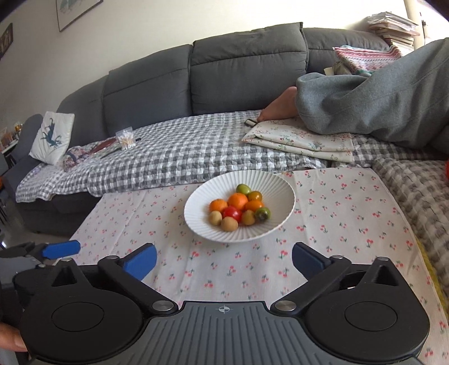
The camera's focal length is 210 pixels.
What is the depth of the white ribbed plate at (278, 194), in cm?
39.8
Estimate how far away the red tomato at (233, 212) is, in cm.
37.6
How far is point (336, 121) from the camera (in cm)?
48.7
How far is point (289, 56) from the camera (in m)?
0.771
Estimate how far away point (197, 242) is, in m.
0.385
